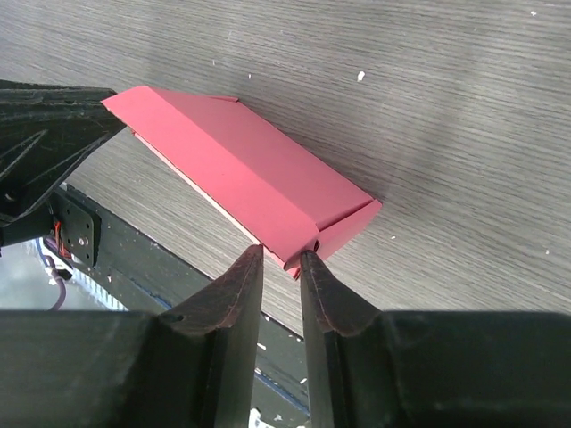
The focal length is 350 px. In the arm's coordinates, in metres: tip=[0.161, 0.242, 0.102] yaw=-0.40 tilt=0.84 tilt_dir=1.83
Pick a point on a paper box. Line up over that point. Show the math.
Paper box: at (292, 204)
Where the gripper would land: (280, 255)
Gap right in the image ≈ -0.002 m
Gap up in the image ≈ 0.020 m
Image right, in the arm's axes = (cos(yaw), sin(yaw)) = (cos(-0.40), sin(-0.40)) = (0.921, -0.389)
Image up, in the arm's axes = (-sin(yaw), cos(yaw)) = (0.389, 0.921)
Move = gap right * image right + gap up * image up = -0.002 * (0.921, -0.389) + 0.020 * (0.389, 0.921) = (0.006, 0.019) m
New position = tip + move = (0.161, 0.242) + (0.006, 0.019) = (0.167, 0.261) m
Length of the move = sqrt(0.006^2 + 0.019^2) = 0.01992 m
Lined up to begin with (within 0.02 m)? 0.01992 < 0.02, so yes
